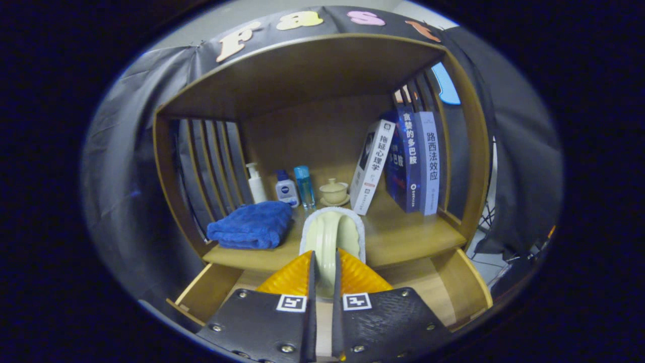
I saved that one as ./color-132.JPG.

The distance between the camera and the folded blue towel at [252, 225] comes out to 29cm.
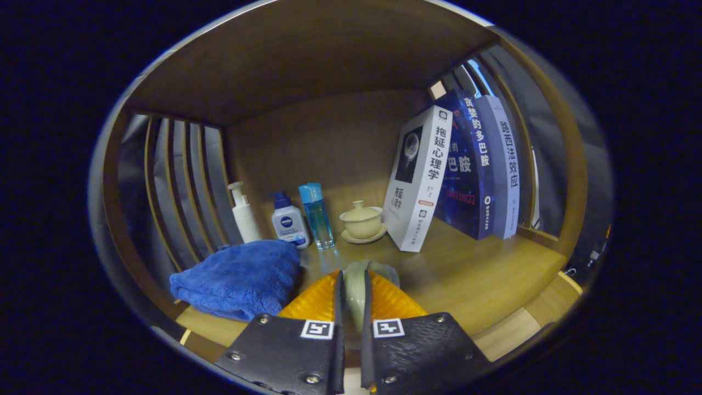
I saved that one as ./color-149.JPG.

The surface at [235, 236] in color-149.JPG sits 34cm from the camera.
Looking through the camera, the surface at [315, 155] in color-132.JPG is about 52cm away.
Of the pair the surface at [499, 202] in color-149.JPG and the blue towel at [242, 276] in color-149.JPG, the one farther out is the surface at [499, 202] in color-149.JPG.
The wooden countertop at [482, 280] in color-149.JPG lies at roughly 15cm from the camera.
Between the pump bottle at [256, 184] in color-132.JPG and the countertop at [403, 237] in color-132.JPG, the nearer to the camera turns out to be the countertop.
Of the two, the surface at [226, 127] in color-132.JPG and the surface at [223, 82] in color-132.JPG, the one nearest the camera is the surface at [223, 82] in color-132.JPG.
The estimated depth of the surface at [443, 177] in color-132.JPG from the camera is 28cm.
